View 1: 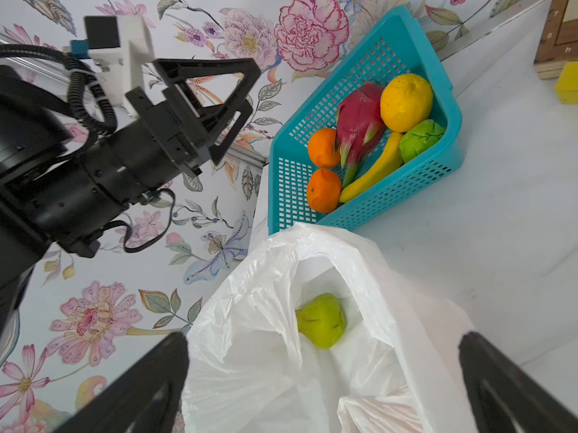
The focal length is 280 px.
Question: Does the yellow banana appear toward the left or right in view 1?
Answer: Right

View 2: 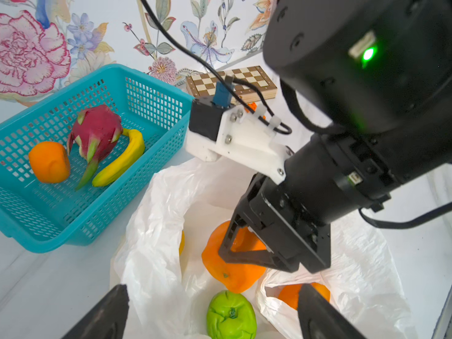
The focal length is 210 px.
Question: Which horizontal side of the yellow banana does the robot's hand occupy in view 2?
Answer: Right

